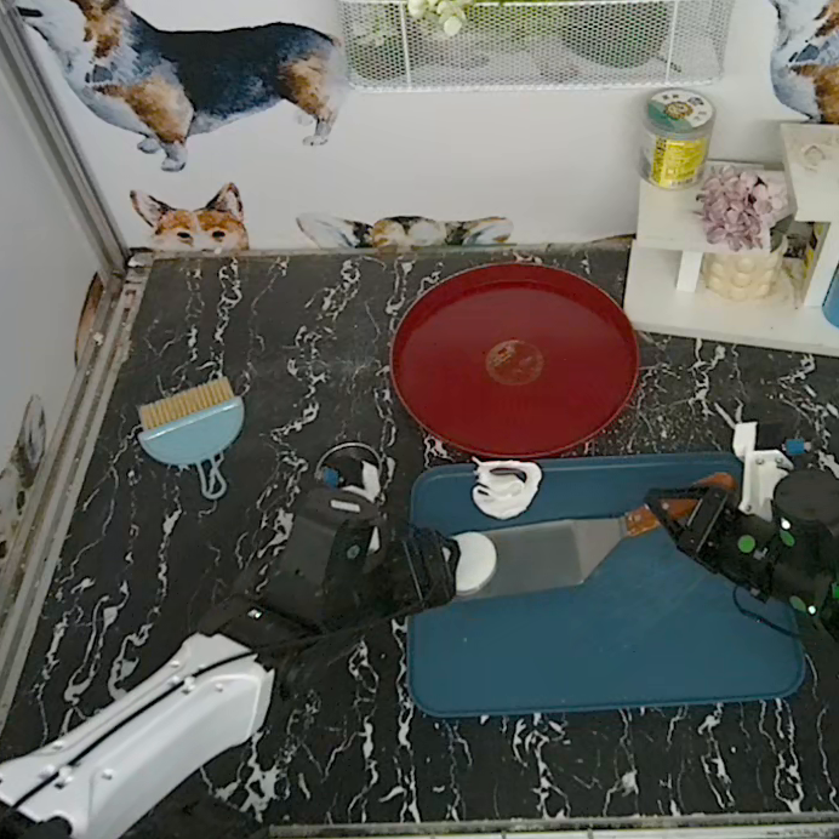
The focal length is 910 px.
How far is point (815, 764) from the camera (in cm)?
82.2
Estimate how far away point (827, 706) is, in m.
0.856
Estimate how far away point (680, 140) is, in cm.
103.9
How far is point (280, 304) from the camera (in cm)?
119.0
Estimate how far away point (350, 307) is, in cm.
118.3
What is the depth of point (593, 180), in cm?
121.9
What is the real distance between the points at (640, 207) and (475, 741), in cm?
60.0
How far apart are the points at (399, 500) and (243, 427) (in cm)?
21.5
